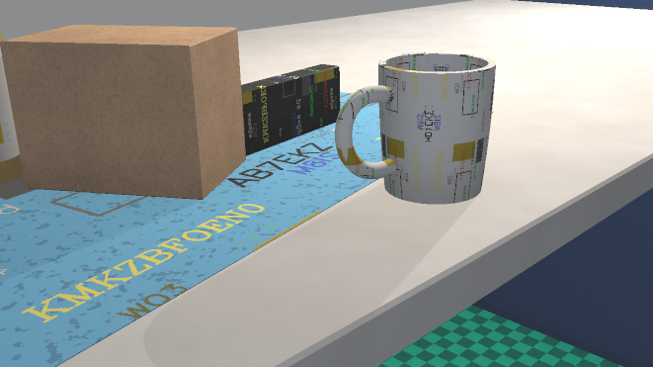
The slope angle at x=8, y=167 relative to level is 90 deg.
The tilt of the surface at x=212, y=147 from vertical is 0 deg.
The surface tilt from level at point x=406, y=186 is 84 deg.
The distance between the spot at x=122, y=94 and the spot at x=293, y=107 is 16 cm.
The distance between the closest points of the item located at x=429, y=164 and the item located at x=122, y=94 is 8 cm.
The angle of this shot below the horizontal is 20 deg.
